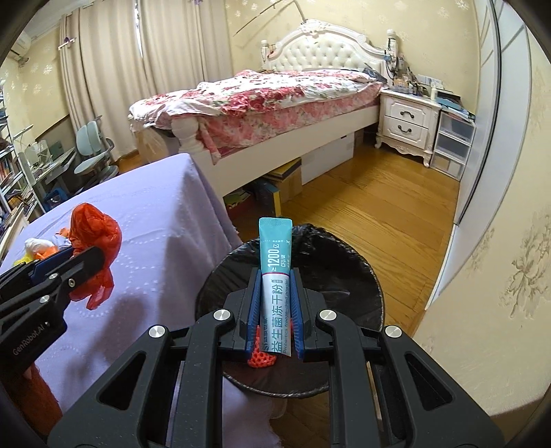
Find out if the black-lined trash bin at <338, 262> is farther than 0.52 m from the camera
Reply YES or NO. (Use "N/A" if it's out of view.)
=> NO
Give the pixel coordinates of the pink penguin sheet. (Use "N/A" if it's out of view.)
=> N/A
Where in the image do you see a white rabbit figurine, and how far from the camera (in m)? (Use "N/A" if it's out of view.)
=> N/A
